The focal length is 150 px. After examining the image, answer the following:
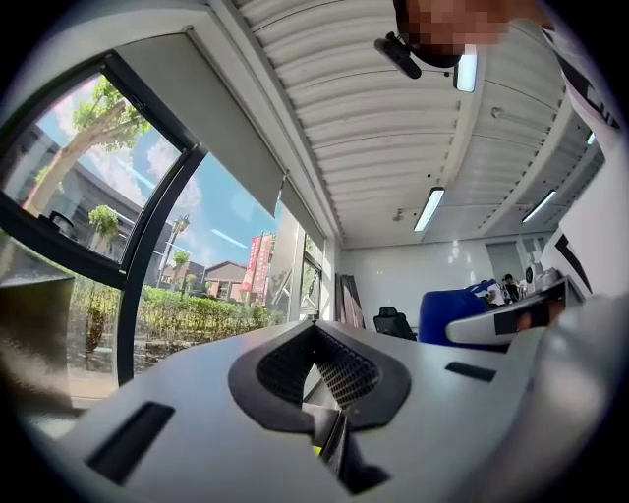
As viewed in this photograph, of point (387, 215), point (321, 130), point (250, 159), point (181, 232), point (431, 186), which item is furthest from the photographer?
point (387, 215)

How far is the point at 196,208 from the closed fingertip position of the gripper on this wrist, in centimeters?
108.4

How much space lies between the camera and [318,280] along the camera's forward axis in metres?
2.881

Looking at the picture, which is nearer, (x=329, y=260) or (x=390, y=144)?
(x=390, y=144)

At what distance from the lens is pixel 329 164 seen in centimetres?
190.6

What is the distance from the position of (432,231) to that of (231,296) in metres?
4.265

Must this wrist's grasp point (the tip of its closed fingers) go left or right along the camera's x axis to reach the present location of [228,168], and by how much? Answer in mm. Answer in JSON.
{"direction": "left", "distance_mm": 601}

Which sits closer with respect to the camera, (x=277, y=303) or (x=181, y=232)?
(x=181, y=232)

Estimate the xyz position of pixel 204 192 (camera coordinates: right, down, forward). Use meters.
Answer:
(-0.743, -0.395, 0.860)

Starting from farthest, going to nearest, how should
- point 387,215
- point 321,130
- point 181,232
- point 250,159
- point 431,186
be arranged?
point 387,215 → point 431,186 → point 321,130 → point 250,159 → point 181,232

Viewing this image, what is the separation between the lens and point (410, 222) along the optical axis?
2.959 m

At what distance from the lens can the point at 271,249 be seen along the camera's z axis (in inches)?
65.82

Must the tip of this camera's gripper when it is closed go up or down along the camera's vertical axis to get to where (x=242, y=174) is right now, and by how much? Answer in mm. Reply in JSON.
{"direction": "up", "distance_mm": 635}

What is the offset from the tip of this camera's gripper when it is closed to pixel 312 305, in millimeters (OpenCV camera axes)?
(-20, 1004, 2597)

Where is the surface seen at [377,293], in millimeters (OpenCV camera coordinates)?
(1569, 1064, 3338)

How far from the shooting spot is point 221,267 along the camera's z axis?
3.355ft

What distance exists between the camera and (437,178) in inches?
70.59

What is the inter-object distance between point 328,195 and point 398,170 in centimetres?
115.4

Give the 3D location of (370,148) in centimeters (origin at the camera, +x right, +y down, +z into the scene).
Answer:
(72.5, -127.1, 160.6)

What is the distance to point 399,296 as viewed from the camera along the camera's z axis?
314.5 cm

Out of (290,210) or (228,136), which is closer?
(228,136)

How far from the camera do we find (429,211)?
6.478 feet

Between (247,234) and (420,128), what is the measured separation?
2242 millimetres

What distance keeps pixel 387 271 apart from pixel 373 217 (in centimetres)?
144.8

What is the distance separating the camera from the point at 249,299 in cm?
128.7

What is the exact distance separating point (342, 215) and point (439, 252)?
2.802 m

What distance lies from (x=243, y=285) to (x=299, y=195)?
140.1cm
